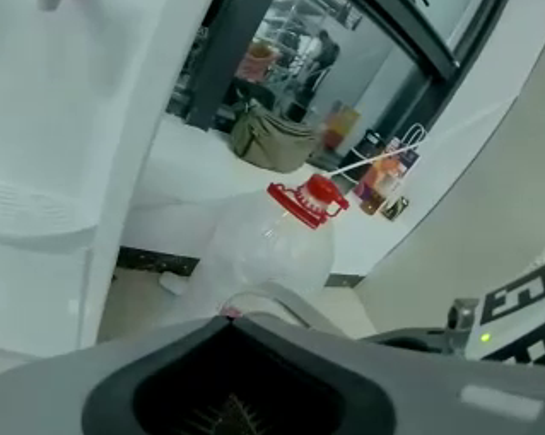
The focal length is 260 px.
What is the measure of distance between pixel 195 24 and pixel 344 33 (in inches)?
40.27

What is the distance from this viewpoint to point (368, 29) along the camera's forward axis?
0.892 m

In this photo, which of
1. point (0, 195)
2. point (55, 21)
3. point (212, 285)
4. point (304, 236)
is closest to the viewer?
point (55, 21)

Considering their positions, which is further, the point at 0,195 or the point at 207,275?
the point at 207,275

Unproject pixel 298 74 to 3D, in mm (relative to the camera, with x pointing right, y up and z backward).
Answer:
(123, 600, -993)

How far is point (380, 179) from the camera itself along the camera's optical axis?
0.973m

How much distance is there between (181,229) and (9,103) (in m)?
0.536

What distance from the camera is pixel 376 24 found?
0.849 meters

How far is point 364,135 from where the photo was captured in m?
0.835

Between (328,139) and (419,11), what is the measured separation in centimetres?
71.0

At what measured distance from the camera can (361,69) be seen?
3.458 feet

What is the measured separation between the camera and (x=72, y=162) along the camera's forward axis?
187 mm

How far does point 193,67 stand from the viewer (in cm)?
71.4

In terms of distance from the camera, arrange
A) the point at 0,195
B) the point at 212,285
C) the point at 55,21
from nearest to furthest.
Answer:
the point at 55,21, the point at 0,195, the point at 212,285

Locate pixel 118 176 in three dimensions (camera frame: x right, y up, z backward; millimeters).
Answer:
(-127, 33, -188)

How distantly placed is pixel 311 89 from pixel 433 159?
60.6 cm

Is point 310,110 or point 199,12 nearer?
point 199,12

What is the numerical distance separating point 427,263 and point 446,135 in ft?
1.753

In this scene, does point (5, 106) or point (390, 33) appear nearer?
point (5, 106)

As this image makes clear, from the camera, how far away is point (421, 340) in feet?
0.657

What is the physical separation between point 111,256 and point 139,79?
0.644 ft

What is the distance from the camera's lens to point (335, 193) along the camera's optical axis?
1.604 feet

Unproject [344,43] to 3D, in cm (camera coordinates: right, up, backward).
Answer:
(31.9, 70.7, -92.6)
